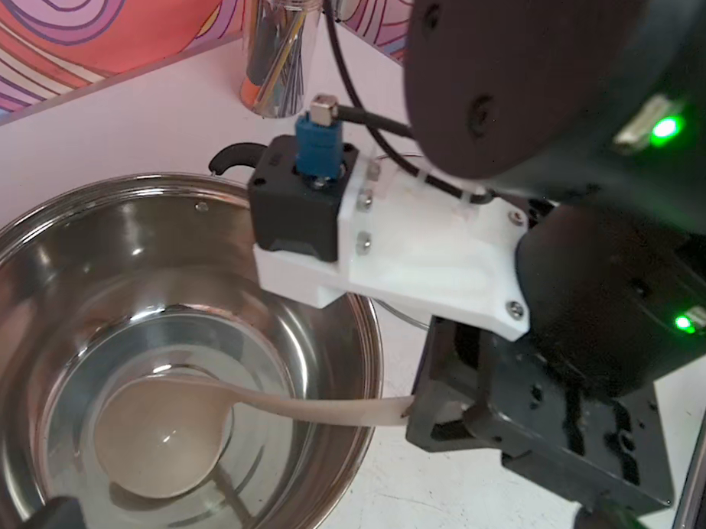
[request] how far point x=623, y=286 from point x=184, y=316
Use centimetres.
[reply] 36.5 cm
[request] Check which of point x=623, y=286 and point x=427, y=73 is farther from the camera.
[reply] Point x=623, y=286
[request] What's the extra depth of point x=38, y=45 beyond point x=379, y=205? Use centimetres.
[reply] 38.0 cm
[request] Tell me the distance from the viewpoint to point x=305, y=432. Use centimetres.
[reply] 40.3 cm
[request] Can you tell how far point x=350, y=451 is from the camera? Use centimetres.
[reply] 29.3 cm
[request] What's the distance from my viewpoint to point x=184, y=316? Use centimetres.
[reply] 43.4 cm
